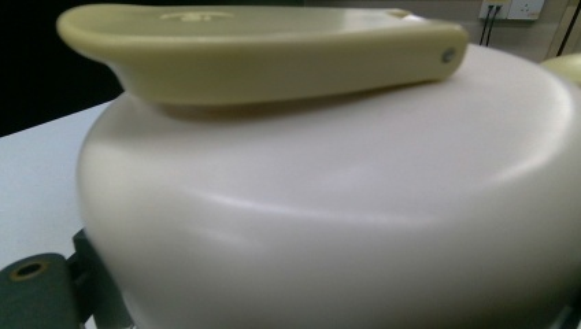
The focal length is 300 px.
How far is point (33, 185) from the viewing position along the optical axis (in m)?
0.232

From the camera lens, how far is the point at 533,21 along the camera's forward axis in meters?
0.991

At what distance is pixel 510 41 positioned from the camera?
105.1 cm

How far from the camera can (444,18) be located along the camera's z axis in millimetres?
1110

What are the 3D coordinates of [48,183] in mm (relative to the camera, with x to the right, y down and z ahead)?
(-190, 14, 233)

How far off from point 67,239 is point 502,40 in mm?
1356

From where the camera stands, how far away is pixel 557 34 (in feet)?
3.200

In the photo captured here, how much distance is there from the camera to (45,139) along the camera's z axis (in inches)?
11.89

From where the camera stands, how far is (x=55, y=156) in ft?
0.884

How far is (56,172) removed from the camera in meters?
0.247

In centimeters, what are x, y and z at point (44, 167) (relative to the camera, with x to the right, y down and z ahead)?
(-21.1, 0.2, 25.4)

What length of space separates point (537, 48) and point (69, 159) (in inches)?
53.42

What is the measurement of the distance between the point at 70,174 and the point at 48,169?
29 millimetres

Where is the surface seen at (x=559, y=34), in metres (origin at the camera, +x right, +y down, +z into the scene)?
(0.888, -0.428, 0.973)

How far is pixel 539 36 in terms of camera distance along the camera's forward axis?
1.002 meters
